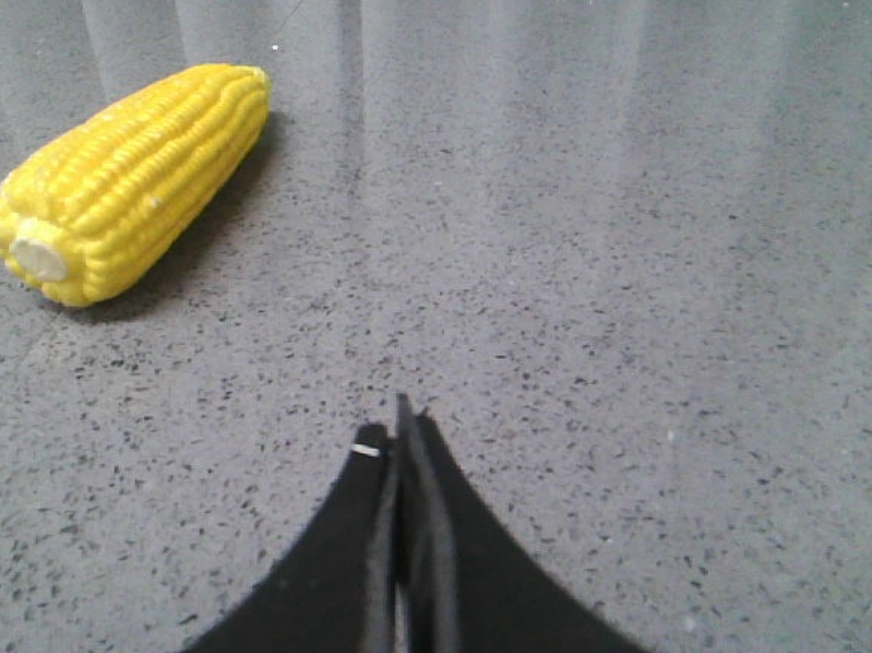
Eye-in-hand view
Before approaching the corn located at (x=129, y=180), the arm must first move 8.5 cm to the left and 1.7 cm up.
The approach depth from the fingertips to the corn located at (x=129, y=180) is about 13.1 cm.
